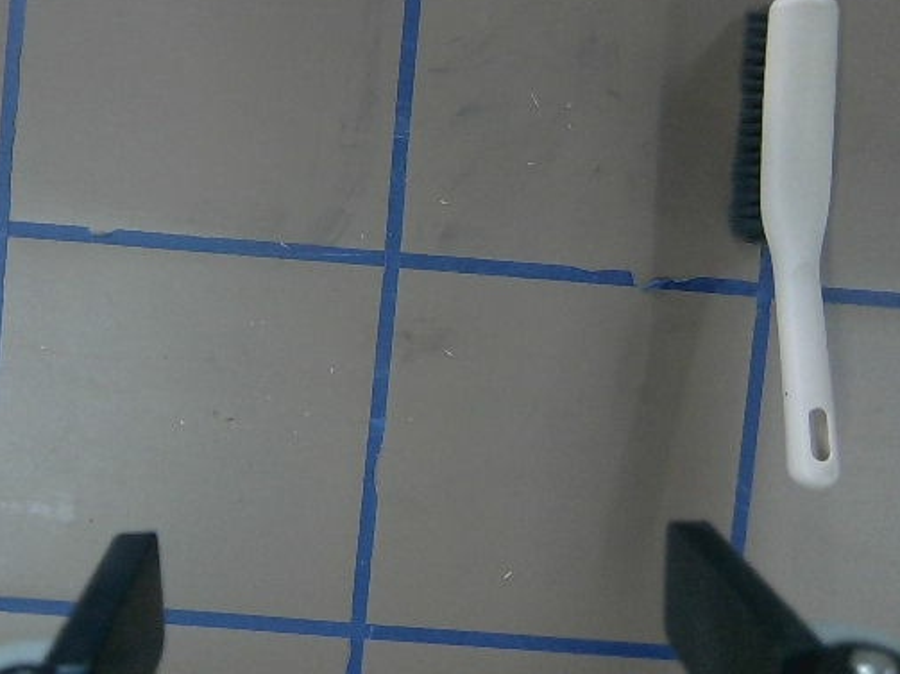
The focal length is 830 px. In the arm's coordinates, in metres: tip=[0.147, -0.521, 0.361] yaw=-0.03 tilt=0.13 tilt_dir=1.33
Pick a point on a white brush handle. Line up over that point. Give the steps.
White brush handle: pixel (804, 20)
Going straight down, the gripper lands at: (355, 354)
Offset right in the image ≈ 0.252 m
Offset up in the image ≈ 0.188 m
Image right, in the arm's axes = (cos(yaw), sin(yaw)) = (cos(-0.03), sin(-0.03)) = (1.000, -0.030)
Image up, in the arm's axes = (-sin(yaw), cos(yaw)) = (0.030, 1.000)
Move = offset right * image right + offset up * image up = 0.252 * (1.000, -0.030) + 0.188 * (0.030, 1.000) = (0.258, 0.180) m
Goal = tip + move = (0.147, -0.521) + (0.258, 0.180) = (0.405, -0.341) m
Distance to move = sqrt(0.258^2 + 0.180^2) = 0.315 m
Lined up to begin with (within 0.02 m)? 0.315 >= 0.02, so no
